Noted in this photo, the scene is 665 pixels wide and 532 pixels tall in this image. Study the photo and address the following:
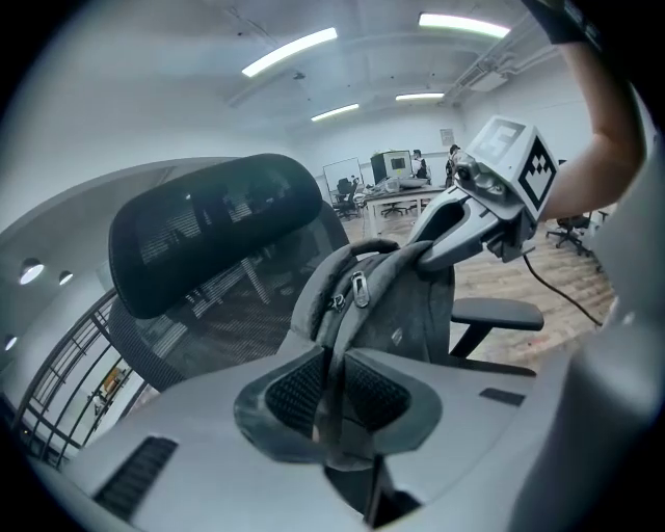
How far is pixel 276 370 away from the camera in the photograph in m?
0.065

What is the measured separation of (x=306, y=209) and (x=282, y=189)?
0.198 ft

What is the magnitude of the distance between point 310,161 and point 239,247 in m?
5.375

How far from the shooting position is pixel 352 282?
0.116 metres

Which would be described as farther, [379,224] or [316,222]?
[379,224]

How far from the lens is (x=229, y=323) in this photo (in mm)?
220

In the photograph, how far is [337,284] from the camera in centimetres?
11.9

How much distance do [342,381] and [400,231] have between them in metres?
2.948

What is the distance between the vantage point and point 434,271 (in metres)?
0.158

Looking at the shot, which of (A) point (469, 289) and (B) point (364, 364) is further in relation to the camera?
(A) point (469, 289)

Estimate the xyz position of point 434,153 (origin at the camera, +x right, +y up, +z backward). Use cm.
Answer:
(323.0, 360.8, -377.2)

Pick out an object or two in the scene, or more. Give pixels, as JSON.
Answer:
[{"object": "bag", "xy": [400, 311]}]

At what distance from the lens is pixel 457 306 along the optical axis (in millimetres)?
334

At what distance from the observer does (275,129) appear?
11.178 feet

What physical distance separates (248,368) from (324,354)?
0.050 m

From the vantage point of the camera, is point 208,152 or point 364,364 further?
point 208,152

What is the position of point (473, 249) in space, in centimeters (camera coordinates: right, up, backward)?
(14.3, 1.8, -12.7)

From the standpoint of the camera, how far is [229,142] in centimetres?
221.7
